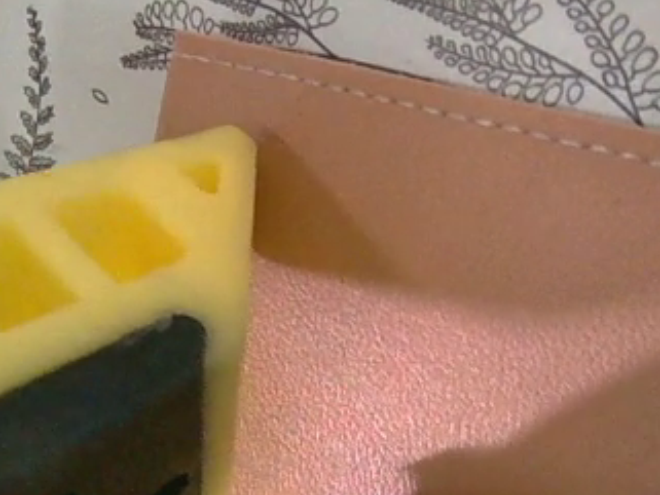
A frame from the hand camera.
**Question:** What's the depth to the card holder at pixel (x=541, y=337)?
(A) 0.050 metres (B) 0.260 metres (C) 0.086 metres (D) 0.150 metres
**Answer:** (C)

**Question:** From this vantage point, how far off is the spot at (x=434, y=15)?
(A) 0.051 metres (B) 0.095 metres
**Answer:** (B)

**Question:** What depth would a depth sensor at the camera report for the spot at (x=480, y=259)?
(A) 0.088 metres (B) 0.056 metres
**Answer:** (A)

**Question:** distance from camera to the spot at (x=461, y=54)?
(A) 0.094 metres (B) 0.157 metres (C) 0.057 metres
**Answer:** (A)

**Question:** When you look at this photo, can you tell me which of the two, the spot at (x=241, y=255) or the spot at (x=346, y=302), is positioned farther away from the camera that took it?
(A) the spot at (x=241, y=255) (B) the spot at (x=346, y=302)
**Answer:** (B)

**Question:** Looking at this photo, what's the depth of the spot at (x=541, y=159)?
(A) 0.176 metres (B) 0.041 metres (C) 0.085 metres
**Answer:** (C)

